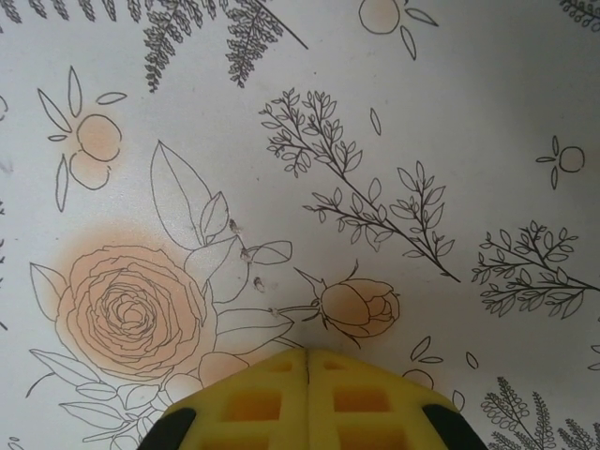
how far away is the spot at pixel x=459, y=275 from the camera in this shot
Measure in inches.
approx. 3.4 in
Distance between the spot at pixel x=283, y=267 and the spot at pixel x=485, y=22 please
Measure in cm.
approx. 6.8 cm
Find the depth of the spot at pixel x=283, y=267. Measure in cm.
approx. 8.7 cm
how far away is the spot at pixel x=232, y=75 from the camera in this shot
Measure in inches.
approx. 3.1 in
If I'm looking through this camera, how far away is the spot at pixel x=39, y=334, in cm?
approx. 9.5 cm
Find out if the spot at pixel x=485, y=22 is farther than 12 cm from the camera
no
